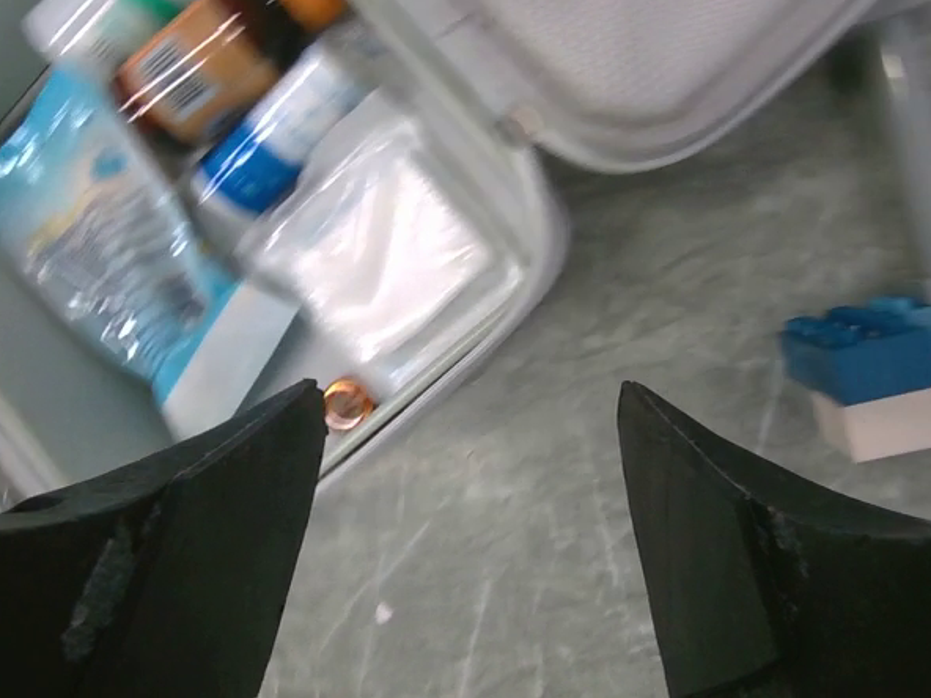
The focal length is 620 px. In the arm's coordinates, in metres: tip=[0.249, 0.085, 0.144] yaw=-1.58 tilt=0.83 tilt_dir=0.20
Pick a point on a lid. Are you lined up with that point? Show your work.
Lid: pixel (631, 54)
Where the gripper would land if lowered straight down: (548, 339)
Gap right in the picture ~ 0.036 m
Gap up in the picture ~ 0.092 m
Picture right, in the arm's axes = (cos(yaw), sin(yaw)) = (cos(-1.58), sin(-1.58)) = (-0.009, -1.000)
Picture up, in the arm's axes = (-sin(yaw), cos(yaw)) = (1.000, -0.009)
Move = gap right * picture right + gap up * picture up = 0.036 * (-0.009, -1.000) + 0.092 * (1.000, -0.009) = (0.092, -0.037) m
Target = tip + move = (0.249, 0.085) + (0.092, -0.037) = (0.341, 0.048) m
Distance to move = sqrt(0.092**2 + (-0.037)**2) = 0.099 m
Lined up (within 0.02 m)? 0.099 >= 0.02, so no
